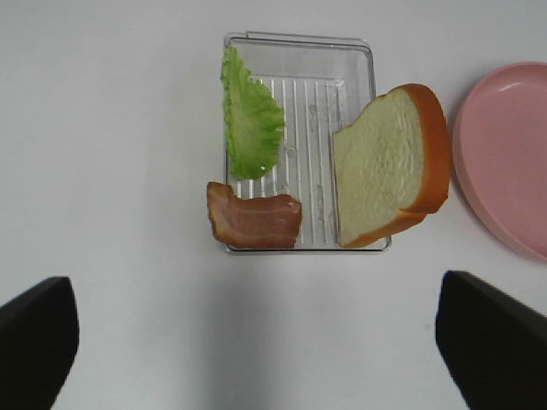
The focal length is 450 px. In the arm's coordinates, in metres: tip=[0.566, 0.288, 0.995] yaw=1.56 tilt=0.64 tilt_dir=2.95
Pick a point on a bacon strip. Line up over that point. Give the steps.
Bacon strip: at (257, 222)
Where the gripper would land: (207, 309)
Offset right in the image: about 0.041 m
Offset up in the image: about 0.072 m
Image right, in the arm's axes = (cos(yaw), sin(yaw)) = (cos(1.56), sin(1.56)) = (0.011, 1.000)
Image up, in the arm's axes = (-sin(yaw), cos(yaw)) = (-1.000, 0.011)
Move = offset right * image right + offset up * image up = 0.041 * (0.011, 1.000) + 0.072 * (-1.000, 0.011) = (-0.072, 0.042) m
Target = tip + move = (0.566, 0.288) + (-0.072, 0.042) = (0.494, 0.330) m
Length of the move = sqrt((-0.072)^2 + 0.042^2) = 0.083 m
Lined up already (within 0.02 m)? 0.083 >= 0.02, so no
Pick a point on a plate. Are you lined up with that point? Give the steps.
Plate: at (503, 132)
Where the gripper would land: (207, 309)
Offset right in the image: about 0.290 m
Offset up in the image: about 0.175 m
Image right, in the arm's axes = (cos(yaw), sin(yaw)) = (cos(1.56), sin(1.56)) = (0.011, 1.000)
Image up, in the arm's axes = (-sin(yaw), cos(yaw)) = (-1.000, 0.011)
Move = offset right * image right + offset up * image up = 0.290 * (0.011, 1.000) + 0.175 * (-1.000, 0.011) = (-0.172, 0.292) m
Target = tip + move = (0.566, 0.288) + (-0.172, 0.292) = (0.394, 0.580) m
Length of the move = sqrt((-0.172)^2 + 0.292^2) = 0.339 m
Lined up (within 0.02 m)? 0.339 >= 0.02, so no
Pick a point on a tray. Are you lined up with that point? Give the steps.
Tray: at (319, 77)
Where the gripper would land: (207, 309)
Offset right in the image: about 0.104 m
Offset up in the image: about 0.224 m
Image right, in the arm's axes = (cos(yaw), sin(yaw)) = (cos(1.56), sin(1.56)) = (0.011, 1.000)
Image up, in the arm's axes = (-sin(yaw), cos(yaw)) = (-1.000, 0.011)
Move = offset right * image right + offset up * image up = 0.104 * (0.011, 1.000) + 0.224 * (-1.000, 0.011) = (-0.223, 0.106) m
Target = tip + move = (0.566, 0.288) + (-0.223, 0.106) = (0.343, 0.394) m
Length of the move = sqrt((-0.223)^2 + 0.106^2) = 0.247 m
Lined up (within 0.02 m)? 0.247 >= 0.02, so no
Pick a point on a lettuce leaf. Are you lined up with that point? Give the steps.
Lettuce leaf: at (254, 117)
Where the gripper would land: (207, 309)
Offset right in the image: about 0.037 m
Offset up in the image: about 0.171 m
Image right, in the arm's axes = (cos(yaw), sin(yaw)) = (cos(1.56), sin(1.56)) = (0.011, 1.000)
Image up, in the arm's axes = (-sin(yaw), cos(yaw)) = (-1.000, 0.011)
Move = offset right * image right + offset up * image up = 0.037 * (0.011, 1.000) + 0.171 * (-1.000, 0.011) = (-0.171, 0.039) m
Target = tip + move = (0.566, 0.288) + (-0.171, 0.039) = (0.395, 0.327) m
Length of the move = sqrt((-0.171)^2 + 0.039^2) = 0.175 m
Lined up (within 0.02 m)? 0.175 >= 0.02, so no
